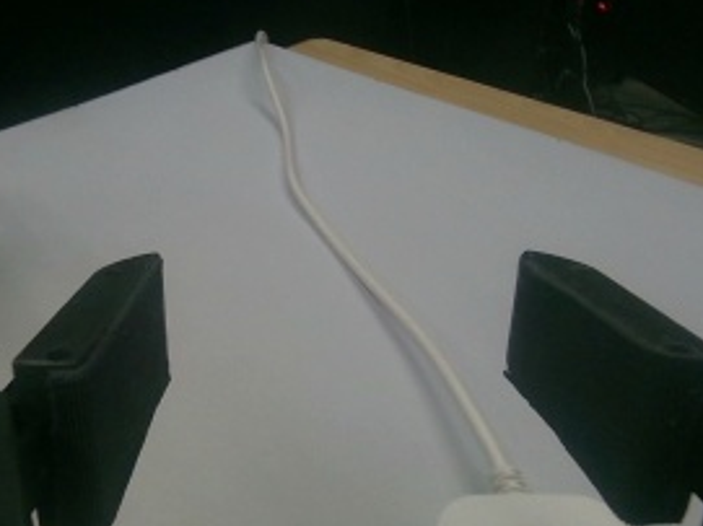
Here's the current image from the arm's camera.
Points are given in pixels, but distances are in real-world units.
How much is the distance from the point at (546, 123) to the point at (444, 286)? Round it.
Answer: Roughly 0.25m in a straight line.
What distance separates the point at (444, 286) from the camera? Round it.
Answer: It's roughly 0.34m from the lens.
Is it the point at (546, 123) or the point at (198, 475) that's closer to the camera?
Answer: That would be the point at (198, 475).
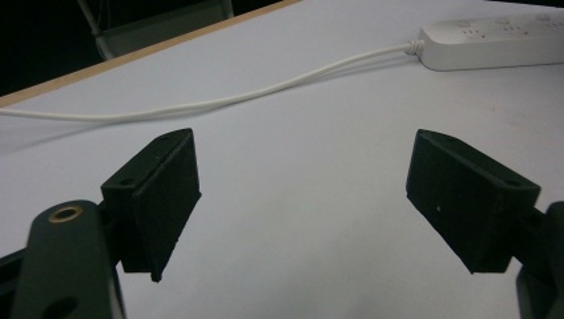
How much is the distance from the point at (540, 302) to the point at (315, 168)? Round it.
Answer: Roughly 0.17m in a straight line.
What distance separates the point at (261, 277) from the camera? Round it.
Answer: It's roughly 0.17m from the lens.
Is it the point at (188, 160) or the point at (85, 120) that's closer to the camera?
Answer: That would be the point at (188, 160).
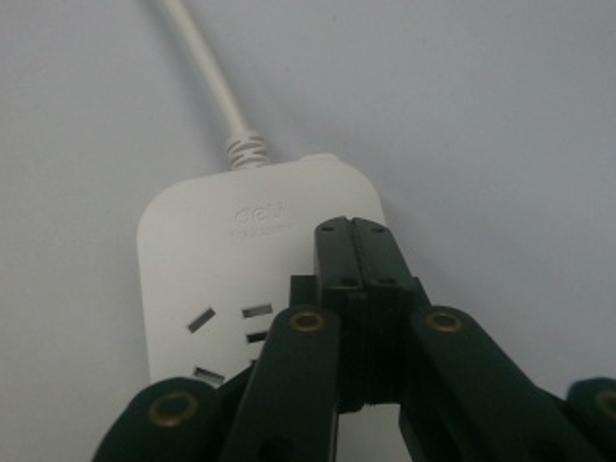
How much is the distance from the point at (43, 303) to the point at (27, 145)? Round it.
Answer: Roughly 0.06m in a straight line.
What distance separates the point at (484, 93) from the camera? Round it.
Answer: It's roughly 0.17m from the lens.
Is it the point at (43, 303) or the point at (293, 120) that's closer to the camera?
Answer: That would be the point at (43, 303).
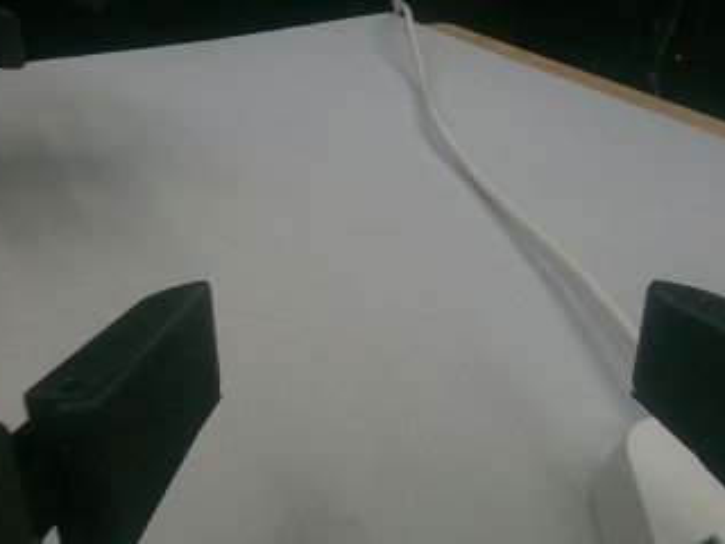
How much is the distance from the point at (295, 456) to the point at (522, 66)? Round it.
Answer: Roughly 0.48m in a straight line.
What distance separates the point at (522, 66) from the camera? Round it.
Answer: It's roughly 0.51m from the lens.
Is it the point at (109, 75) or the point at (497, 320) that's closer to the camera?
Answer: That would be the point at (497, 320).
